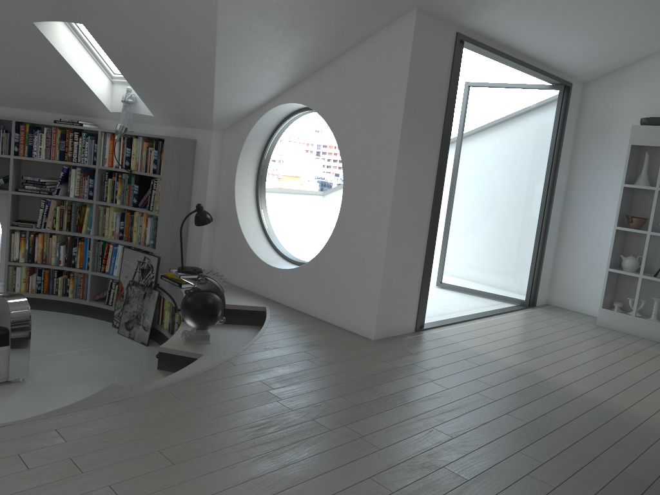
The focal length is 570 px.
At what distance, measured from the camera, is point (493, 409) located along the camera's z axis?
3.30 m

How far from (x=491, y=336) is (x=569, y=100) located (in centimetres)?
277

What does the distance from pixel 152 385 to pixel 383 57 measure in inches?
110

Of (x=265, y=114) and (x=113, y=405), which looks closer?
(x=113, y=405)

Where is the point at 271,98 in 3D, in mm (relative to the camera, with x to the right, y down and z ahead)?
(-531, -1189, 5143)

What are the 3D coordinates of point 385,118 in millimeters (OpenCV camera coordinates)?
(410, -830, 4255)

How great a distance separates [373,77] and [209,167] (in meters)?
2.11

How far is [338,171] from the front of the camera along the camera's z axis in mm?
34126

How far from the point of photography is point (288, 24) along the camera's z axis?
3986 millimetres

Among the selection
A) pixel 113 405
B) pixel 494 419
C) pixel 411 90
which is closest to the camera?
pixel 113 405

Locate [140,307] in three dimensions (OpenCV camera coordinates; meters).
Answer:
(-1.89, 0.77, 5.72)

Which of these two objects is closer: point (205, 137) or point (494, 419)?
point (494, 419)

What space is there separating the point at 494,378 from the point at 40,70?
5.15 m

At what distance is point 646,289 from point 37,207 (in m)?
24.9

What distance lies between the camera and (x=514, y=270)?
88.1ft

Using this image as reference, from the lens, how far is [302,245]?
24.1 meters

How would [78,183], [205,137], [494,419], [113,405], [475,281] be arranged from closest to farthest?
1. [113,405]
2. [494,419]
3. [205,137]
4. [78,183]
5. [475,281]

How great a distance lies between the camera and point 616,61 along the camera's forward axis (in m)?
5.72

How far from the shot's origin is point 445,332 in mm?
4801

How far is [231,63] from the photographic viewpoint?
14.4 ft

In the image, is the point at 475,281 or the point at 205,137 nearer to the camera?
the point at 205,137

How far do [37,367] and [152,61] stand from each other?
9.08ft

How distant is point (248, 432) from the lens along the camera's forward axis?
2.69 meters
